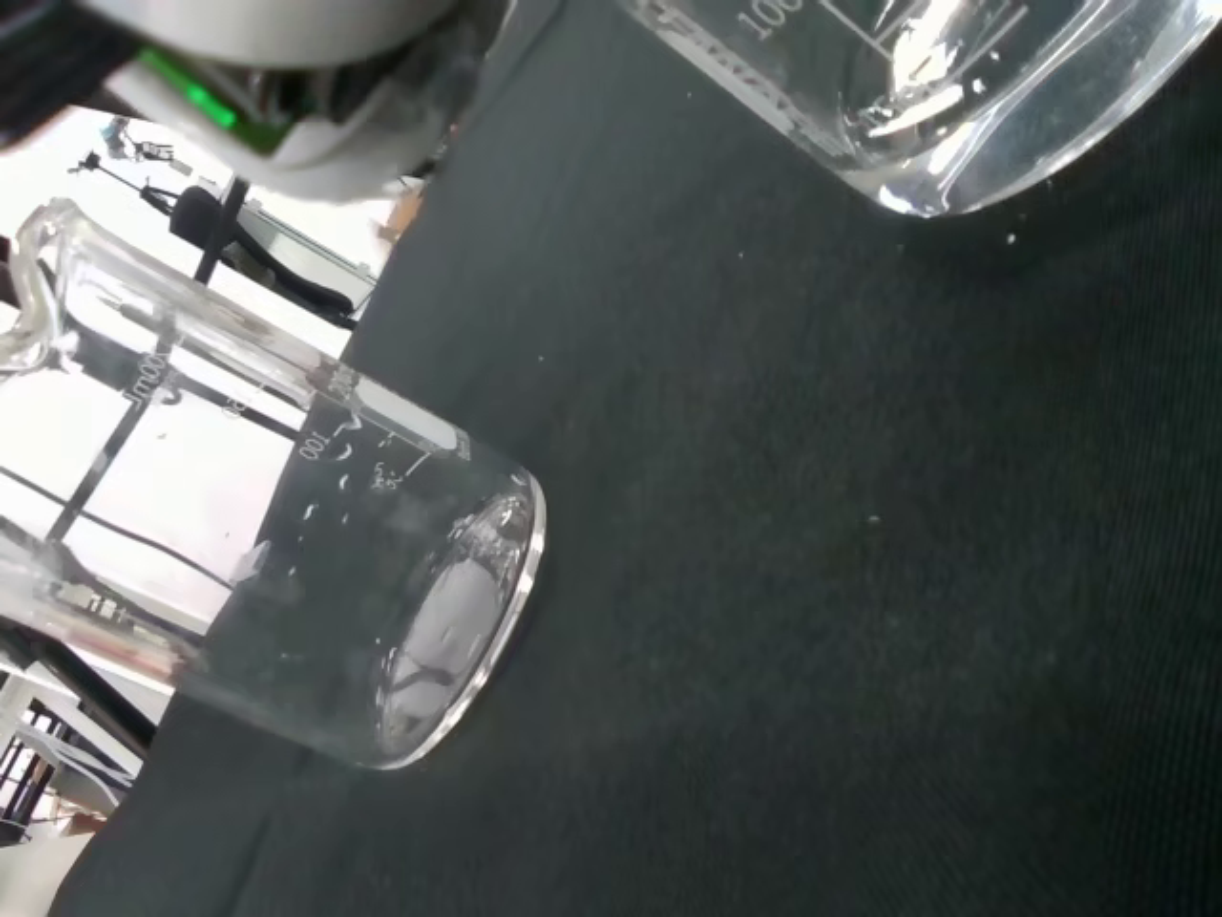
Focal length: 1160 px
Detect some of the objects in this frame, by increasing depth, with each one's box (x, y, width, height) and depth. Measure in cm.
- clear glass beaker: [621, 0, 601, 216]; 12.9 cm
- clear glass beaker: [0, 201, 546, 567]; 18.5 cm

